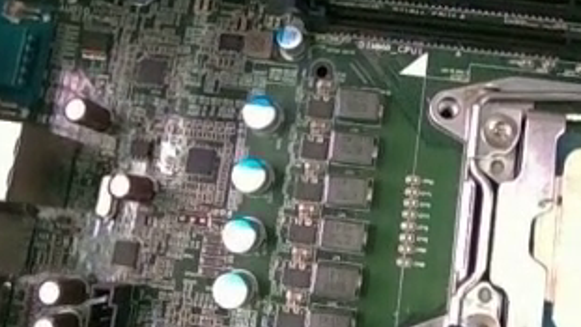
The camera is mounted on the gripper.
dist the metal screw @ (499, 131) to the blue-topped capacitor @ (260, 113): 5.7 centimeters
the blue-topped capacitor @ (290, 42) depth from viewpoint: 18.1 centimeters
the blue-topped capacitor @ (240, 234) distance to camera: 17.1 centimeters
